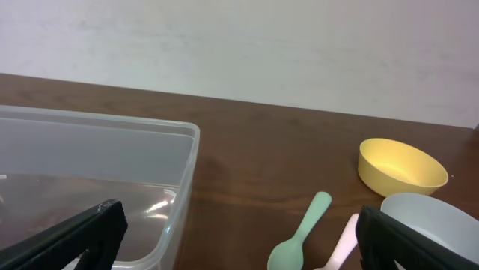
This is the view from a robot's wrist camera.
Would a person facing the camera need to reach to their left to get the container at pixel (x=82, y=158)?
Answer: no
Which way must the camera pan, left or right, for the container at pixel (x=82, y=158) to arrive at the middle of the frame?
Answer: left
